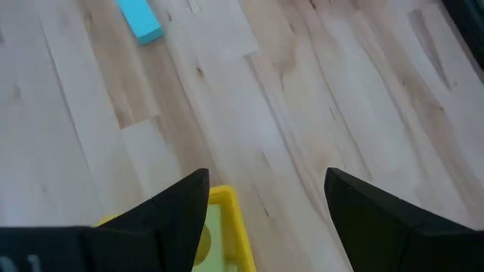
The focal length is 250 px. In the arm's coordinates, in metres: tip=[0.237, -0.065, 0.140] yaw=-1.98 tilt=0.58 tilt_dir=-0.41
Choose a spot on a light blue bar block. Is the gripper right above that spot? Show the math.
Light blue bar block: pixel (145, 26)
Spot straight below the gripper: (254, 186)
Error right in the image ≈ -0.118 m
Error up in the image ≈ 0.169 m
Image right, in the arm's axes = (cos(yaw), sin(yaw)) = (cos(-1.98), sin(-1.98)) = (-0.398, -0.917)
Image up, in the arm's axes = (-sin(yaw), cos(yaw)) = (0.917, -0.398)
Move = error right × image right + error up × image up = -0.118 × (-0.398, -0.917) + 0.169 × (0.917, -0.398) = (0.202, 0.041) m
Target = tip + move = (0.237, -0.065) + (0.202, 0.041) = (0.439, -0.024) m
Length of the move = √(0.202² + 0.041²) = 0.206 m
Lined up (within 0.02 m)? 0.206 ≥ 0.02, so no
